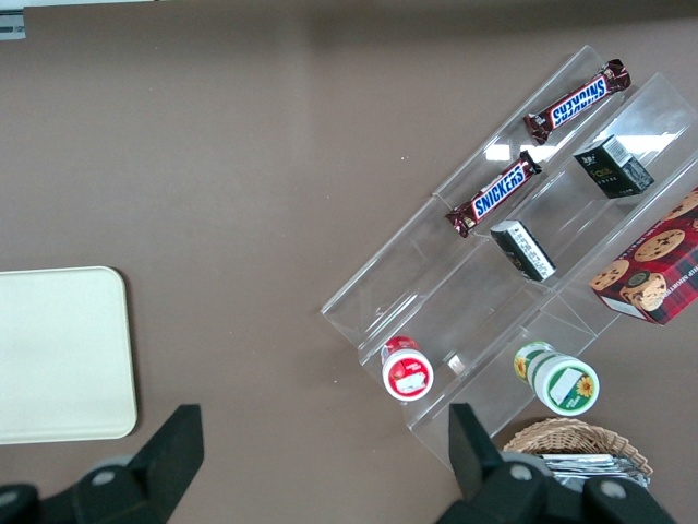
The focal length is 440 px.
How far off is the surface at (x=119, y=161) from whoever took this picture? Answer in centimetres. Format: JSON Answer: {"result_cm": 60.8}
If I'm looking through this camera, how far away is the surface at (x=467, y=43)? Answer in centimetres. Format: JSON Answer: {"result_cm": 60.3}
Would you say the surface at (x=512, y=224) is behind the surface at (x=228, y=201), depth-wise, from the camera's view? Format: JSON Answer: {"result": false}
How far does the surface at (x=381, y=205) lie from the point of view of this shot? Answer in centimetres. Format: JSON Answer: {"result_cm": 61.8}
